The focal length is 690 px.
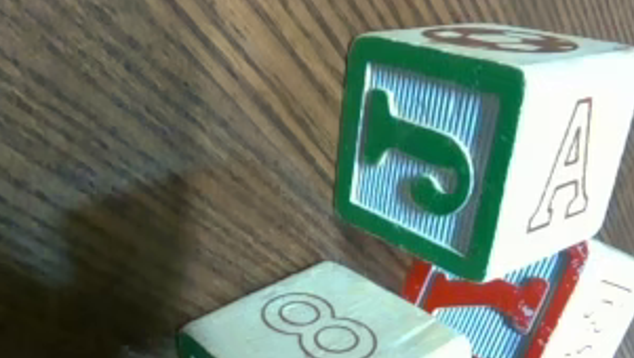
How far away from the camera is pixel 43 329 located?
84 mm

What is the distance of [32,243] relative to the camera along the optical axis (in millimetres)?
80

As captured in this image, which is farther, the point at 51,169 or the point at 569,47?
the point at 569,47

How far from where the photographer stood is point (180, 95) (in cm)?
8.9

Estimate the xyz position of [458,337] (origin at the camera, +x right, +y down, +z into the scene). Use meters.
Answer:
(0.020, 0.023, 0.099)

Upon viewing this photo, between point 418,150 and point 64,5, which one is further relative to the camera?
point 418,150

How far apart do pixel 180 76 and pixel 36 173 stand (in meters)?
0.022

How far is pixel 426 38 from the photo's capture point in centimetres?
10.1

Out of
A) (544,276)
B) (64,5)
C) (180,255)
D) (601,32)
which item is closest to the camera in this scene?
(64,5)

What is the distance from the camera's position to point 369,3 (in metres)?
0.107

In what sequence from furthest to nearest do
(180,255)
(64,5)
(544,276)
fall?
(544,276) → (180,255) → (64,5)

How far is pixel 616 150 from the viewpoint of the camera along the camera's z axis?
4.27 inches

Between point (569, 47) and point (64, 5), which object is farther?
point (569, 47)

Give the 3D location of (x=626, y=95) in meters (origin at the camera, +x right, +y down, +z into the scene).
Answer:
(0.043, -0.011, 0.105)

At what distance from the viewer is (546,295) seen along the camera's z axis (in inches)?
4.65

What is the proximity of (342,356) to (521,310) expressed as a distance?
0.040 m

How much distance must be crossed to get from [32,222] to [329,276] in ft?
0.166

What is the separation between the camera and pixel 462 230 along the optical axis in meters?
0.097

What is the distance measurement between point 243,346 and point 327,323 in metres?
0.013

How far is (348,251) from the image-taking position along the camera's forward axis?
12.2 centimetres

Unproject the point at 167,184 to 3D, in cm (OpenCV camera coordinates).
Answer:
(-2.0, 0.1, 9.1)

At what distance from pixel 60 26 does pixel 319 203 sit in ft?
0.171
